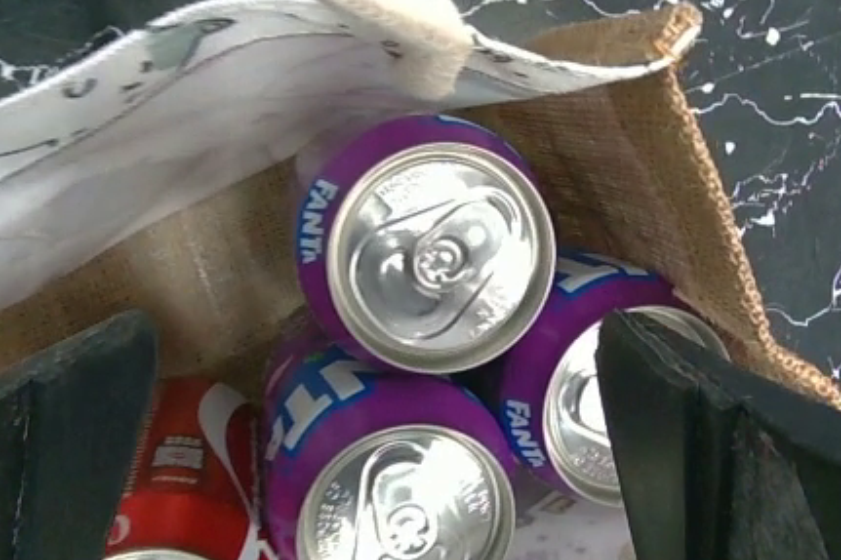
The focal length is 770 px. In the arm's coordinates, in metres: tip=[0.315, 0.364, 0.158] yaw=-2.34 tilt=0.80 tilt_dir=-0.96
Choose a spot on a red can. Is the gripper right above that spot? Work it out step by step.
Red can: pixel (194, 488)
Spot straight below the gripper: (359, 301)
Gap right in the image ≈ -0.038 m
Gap up in the image ≈ -0.051 m
Image right, in the arm's axes = (cos(yaw), sin(yaw)) = (cos(-2.34), sin(-2.34)) = (-0.696, -0.718)
Image up, in the arm's axes = (-sin(yaw), cos(yaw)) = (0.718, -0.696)
Move = gap right × image right + gap up × image up = -0.038 × (-0.696, -0.718) + (-0.051) × (0.718, -0.696) = (-0.010, 0.063) m
Goal = tip + move = (0.315, 0.364) + (-0.010, 0.063) = (0.305, 0.427) m
Distance to move = √((-0.010)² + 0.063²) = 0.064 m
Lined up (within 0.02 m)? 0.064 ≥ 0.02, so no
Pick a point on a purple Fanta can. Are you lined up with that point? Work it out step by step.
Purple Fanta can: pixel (424, 225)
Spot straight below the gripper: (359, 301)
Gap right in the image ≈ 0.015 m
Gap up in the image ≈ 0.017 m
Image right, in the arm's axes = (cos(yaw), sin(yaw)) = (cos(-2.34), sin(-2.34)) = (-0.696, -0.718)
Image up, in the arm's axes = (-sin(yaw), cos(yaw)) = (0.718, -0.696)
Move = gap right × image right + gap up × image up = 0.015 × (-0.696, -0.718) + 0.017 × (0.718, -0.696) = (0.002, -0.023) m
Goal = tip + move = (0.315, 0.364) + (0.002, -0.023) = (0.317, 0.341) m
Distance to move = √(0.002² + (-0.023)²) = 0.023 m
Lined up (within 0.02 m)? 0.023 ≥ 0.02, so no
